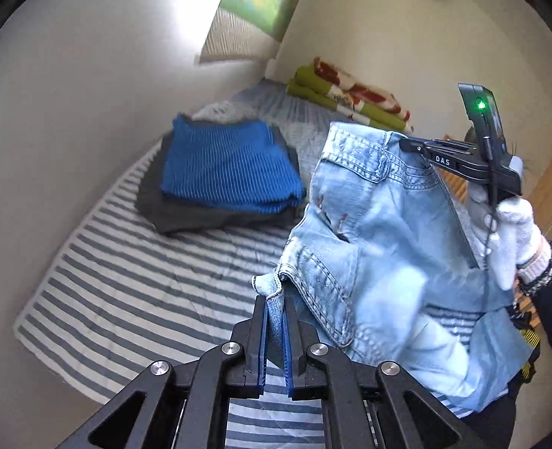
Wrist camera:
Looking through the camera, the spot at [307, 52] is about 155 centimetres away.
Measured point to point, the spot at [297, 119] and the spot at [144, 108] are 61 centimetres apart.
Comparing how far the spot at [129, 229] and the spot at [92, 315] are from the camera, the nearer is the spot at [92, 315].
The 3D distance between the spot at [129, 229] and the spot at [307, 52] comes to 198 centimetres.
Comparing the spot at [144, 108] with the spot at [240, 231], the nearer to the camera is the spot at [240, 231].
